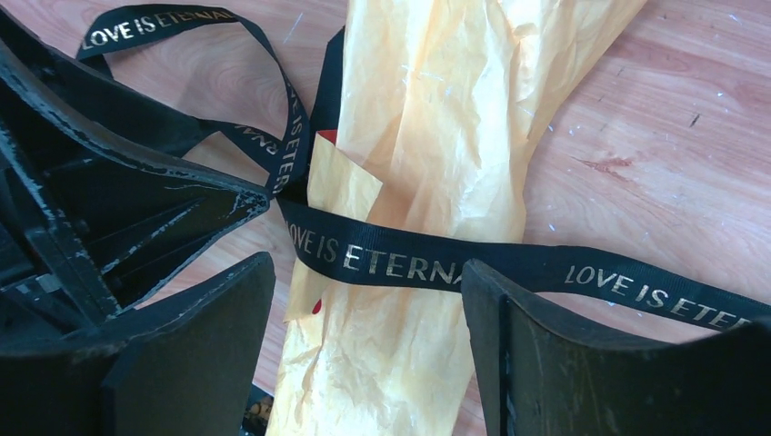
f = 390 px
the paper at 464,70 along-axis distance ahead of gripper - 63mm
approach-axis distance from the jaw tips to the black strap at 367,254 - 9mm
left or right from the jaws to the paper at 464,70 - right
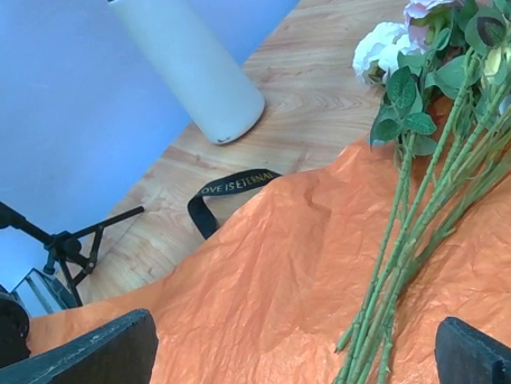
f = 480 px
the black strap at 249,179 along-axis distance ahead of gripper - 360mm
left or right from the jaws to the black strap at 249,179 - left
